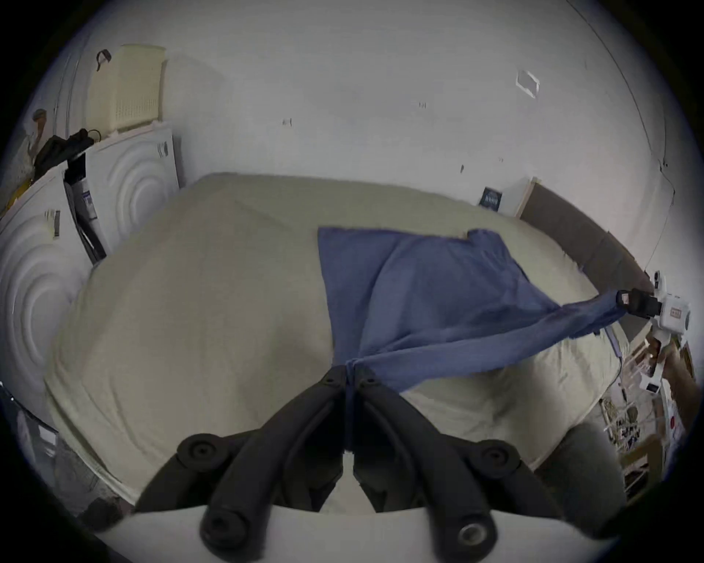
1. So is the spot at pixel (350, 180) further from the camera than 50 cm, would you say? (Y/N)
Y
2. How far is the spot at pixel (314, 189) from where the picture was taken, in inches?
29.3 in
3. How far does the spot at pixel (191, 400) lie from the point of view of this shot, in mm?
179 mm
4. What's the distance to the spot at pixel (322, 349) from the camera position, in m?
0.267 m
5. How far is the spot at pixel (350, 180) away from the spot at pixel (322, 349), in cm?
97.2 cm
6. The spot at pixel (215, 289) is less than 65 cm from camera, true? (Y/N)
Y
